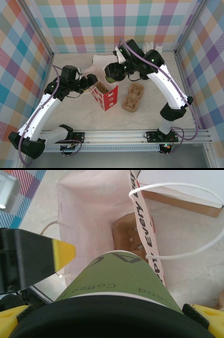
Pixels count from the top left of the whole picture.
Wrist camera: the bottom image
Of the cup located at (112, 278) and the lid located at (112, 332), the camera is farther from the cup.
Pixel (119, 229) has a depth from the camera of forty-five centimetres.
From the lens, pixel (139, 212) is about twenty-two centimetres away.
